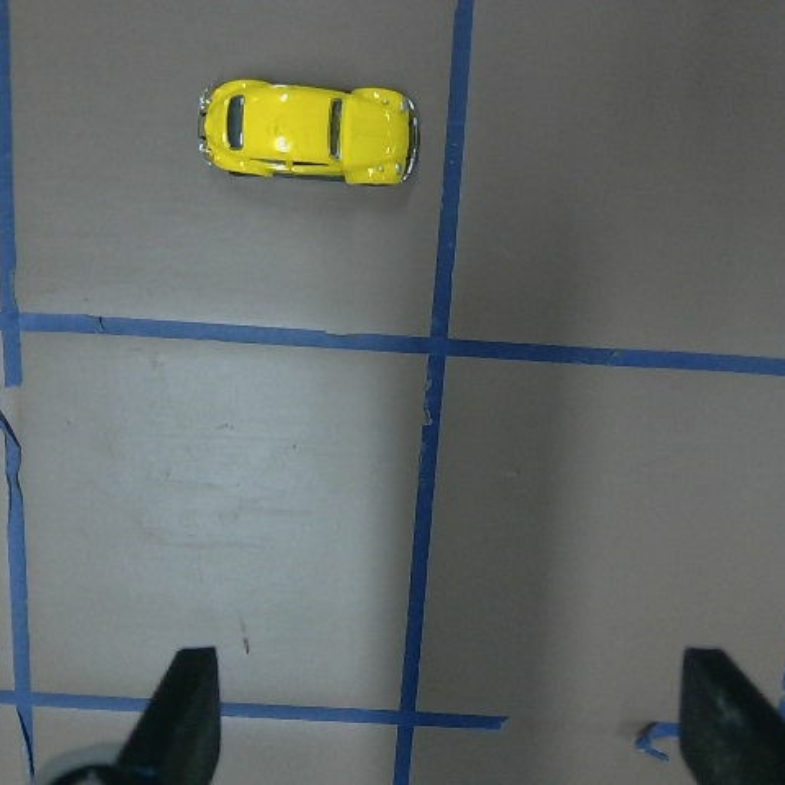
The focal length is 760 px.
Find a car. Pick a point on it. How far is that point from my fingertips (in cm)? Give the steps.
Where the fingertips would meet: at (444, 667), depth ≈ 16.0 cm
Car: at (262, 130), depth ≈ 38.1 cm
Forward = object depth - fingertip depth = 38.1 - 16.0 = 22.1 cm
Right of the fingertips ≈ -7.4 cm
Down from the fingertips ≈ -19.1 cm
Straight-line distance = √(forward² + right² + down²) = √(22.1² + (-7.4)² + (-19.1)²) = 30.1 cm
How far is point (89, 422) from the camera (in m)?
0.44
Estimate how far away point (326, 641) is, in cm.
47.3
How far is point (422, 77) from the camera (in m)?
0.41
